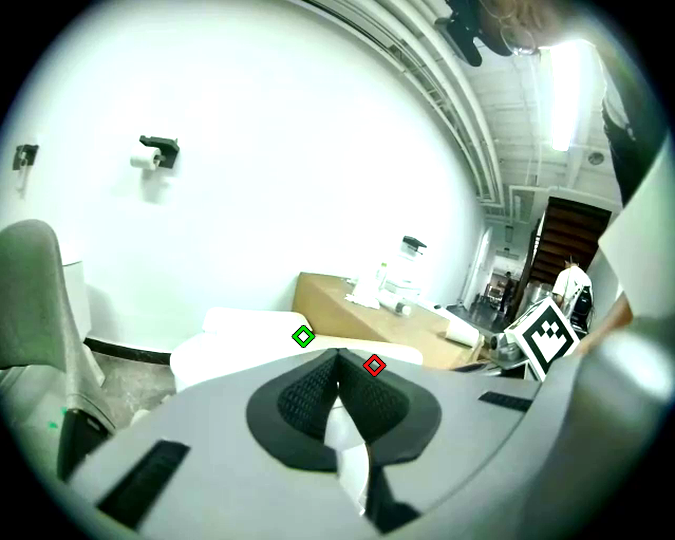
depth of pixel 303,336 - 55.7 cm
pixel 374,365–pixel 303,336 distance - 53.1 cm
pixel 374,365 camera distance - 8.3 cm
